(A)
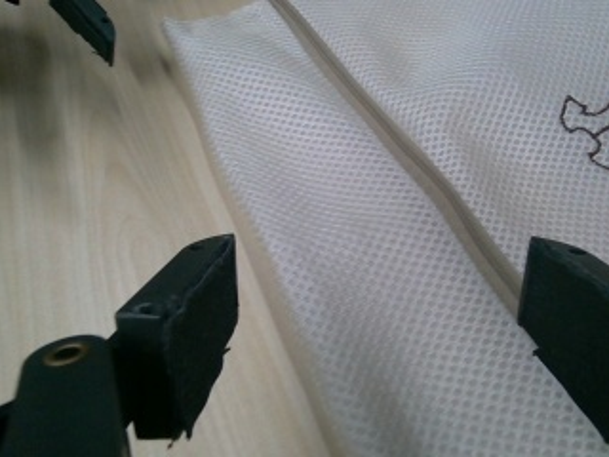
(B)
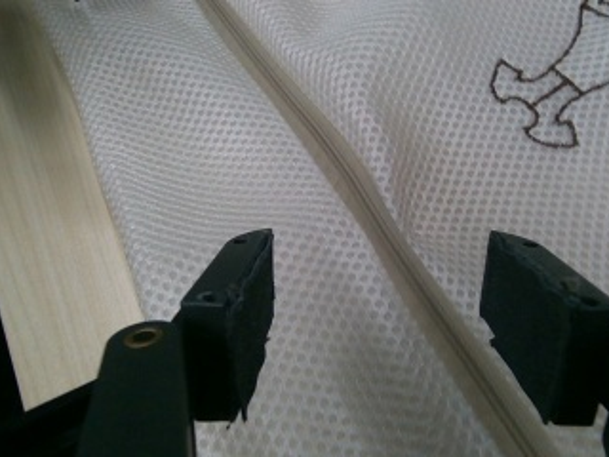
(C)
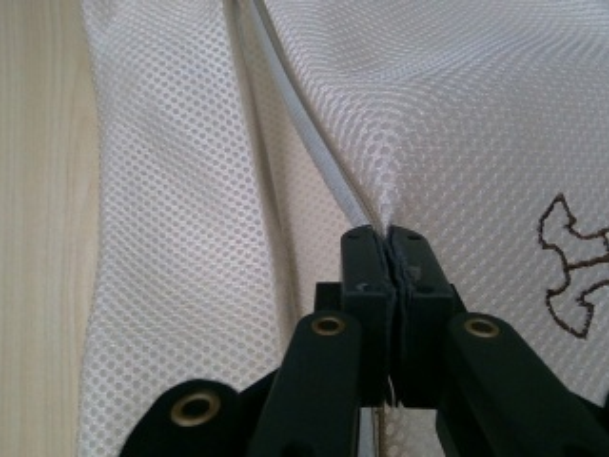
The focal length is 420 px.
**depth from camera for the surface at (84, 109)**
~23.5 cm

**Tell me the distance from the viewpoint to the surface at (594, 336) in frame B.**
~6.2 cm

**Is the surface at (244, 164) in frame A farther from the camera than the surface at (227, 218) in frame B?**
Yep

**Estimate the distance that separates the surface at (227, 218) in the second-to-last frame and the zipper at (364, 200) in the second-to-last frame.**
~5.4 cm

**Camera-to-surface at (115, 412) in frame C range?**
~12.3 cm

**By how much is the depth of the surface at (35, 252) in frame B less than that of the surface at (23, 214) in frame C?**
3.9 cm

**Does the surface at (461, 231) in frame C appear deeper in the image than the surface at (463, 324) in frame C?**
Yep

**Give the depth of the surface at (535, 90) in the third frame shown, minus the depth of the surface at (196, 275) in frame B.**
2.7 cm

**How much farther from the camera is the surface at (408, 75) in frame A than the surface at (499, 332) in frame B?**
14.3 cm

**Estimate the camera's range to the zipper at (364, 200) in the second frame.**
~15.5 cm

